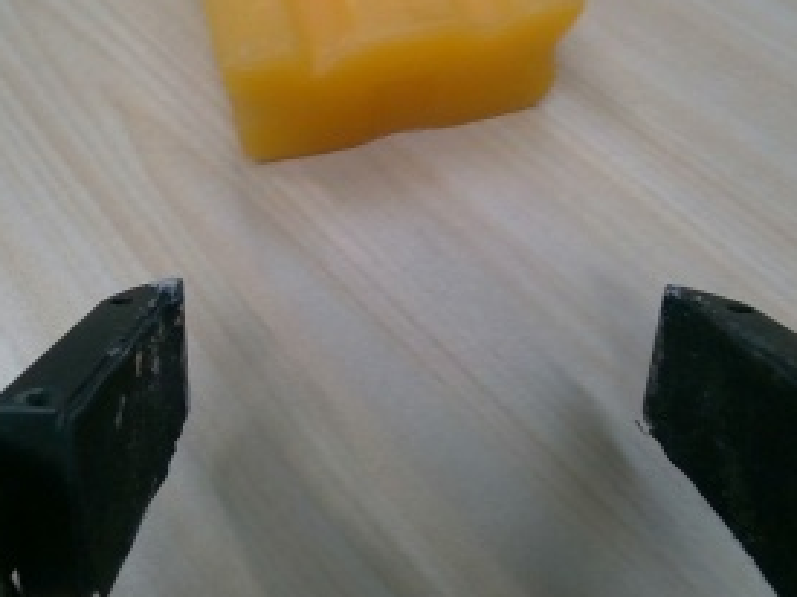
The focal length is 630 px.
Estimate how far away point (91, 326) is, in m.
0.08
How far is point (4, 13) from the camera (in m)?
0.16
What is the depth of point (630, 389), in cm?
11.8
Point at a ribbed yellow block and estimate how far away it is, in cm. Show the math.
Location: (392, 21)
Edge pixels: (213, 40), (557, 40)
Size in the image = 557 - 213 = 344 px
Actual size ~ 6.6 cm
Depth = focal length * actual size / size in the image = 630 * 6.6 / 344 = 12.1 cm
